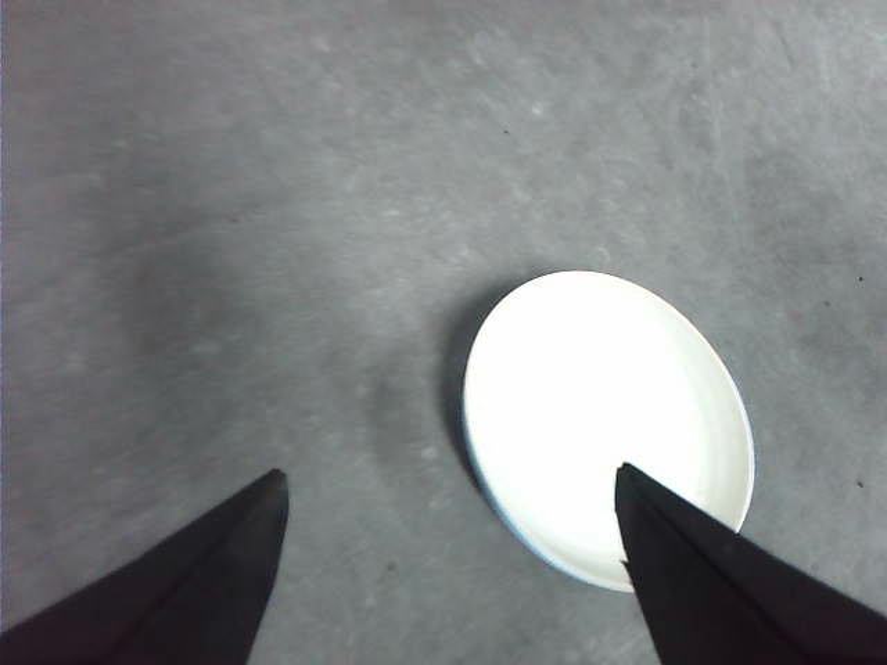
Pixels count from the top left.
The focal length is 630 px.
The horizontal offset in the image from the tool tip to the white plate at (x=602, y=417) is 9.8 cm right.
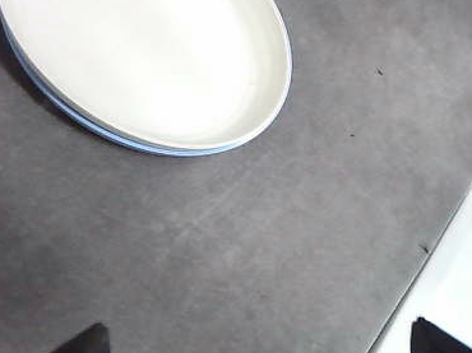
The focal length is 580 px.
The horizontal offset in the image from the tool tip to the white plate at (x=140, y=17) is 8.6 cm left.
